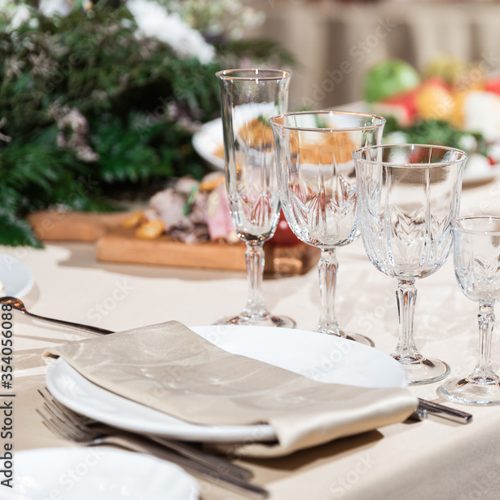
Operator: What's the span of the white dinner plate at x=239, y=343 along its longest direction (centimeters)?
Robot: 24.2 cm
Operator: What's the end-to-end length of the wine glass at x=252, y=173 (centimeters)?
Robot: 21.9 cm
